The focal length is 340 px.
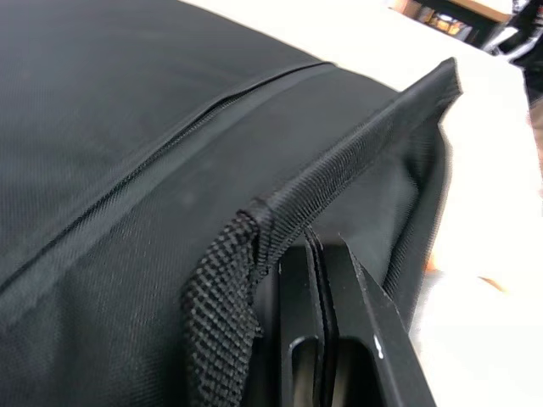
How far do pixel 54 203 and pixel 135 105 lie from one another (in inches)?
2.43

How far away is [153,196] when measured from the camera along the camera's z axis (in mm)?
119

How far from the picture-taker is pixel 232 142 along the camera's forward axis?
0.15 m

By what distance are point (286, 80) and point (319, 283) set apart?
0.543 feet

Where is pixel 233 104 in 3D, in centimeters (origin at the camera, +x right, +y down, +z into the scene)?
(-2.0, -5.1, 17.2)

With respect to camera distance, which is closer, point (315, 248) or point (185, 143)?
point (315, 248)

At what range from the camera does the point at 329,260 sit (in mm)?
71

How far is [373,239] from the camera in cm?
12.0

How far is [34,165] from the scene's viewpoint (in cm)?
11.8

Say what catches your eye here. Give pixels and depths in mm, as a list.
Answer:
- woven strap (216, 315): 59 mm

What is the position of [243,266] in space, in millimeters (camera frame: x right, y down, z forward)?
(-5, 12, 65)

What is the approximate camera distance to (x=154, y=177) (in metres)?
0.12

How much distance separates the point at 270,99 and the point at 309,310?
0.480 feet

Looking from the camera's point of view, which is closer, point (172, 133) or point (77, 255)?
point (77, 255)

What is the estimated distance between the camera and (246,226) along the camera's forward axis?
2.61 inches

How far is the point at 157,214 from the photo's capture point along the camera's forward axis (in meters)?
0.11

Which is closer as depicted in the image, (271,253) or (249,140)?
(271,253)

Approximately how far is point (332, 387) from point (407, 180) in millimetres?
112
